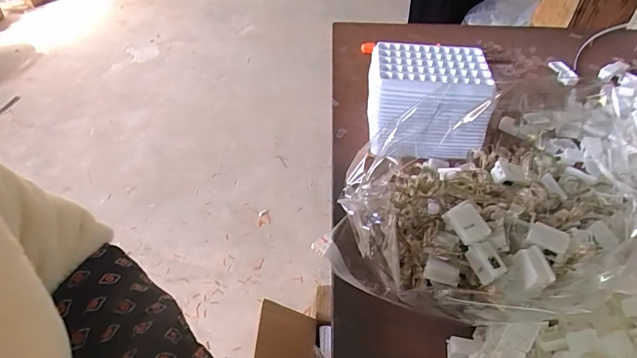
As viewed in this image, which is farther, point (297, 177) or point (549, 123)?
point (297, 177)

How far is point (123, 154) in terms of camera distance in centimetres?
157.7

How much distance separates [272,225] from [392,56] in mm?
942

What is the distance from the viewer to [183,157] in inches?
59.09

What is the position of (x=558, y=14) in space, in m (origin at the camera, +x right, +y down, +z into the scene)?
(0.767, -0.526, 1.312)

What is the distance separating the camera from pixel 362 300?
1.173 feet

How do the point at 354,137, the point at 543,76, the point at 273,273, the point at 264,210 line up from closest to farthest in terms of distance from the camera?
the point at 354,137 < the point at 543,76 < the point at 273,273 < the point at 264,210

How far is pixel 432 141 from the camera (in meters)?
0.453

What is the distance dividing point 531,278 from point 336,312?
0.157 m

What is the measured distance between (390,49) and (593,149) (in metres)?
0.266

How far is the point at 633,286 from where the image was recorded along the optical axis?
11.55 inches

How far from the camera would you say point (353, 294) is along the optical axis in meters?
0.362

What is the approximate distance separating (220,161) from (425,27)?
1.023 meters

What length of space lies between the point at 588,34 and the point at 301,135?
1.162 meters

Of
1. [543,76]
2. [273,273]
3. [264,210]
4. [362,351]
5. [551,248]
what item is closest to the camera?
[551,248]

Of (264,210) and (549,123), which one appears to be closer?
(549,123)

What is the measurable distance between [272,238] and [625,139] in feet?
3.273

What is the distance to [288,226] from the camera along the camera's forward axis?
4.397 feet

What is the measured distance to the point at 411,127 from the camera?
453 millimetres

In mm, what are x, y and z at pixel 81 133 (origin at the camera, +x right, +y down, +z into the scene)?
(-980, -189, 1698)

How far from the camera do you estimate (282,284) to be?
117.9 centimetres

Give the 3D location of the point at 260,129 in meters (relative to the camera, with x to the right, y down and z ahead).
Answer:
(-0.242, -0.203, 1.701)

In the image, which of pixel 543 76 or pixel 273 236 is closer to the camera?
pixel 543 76
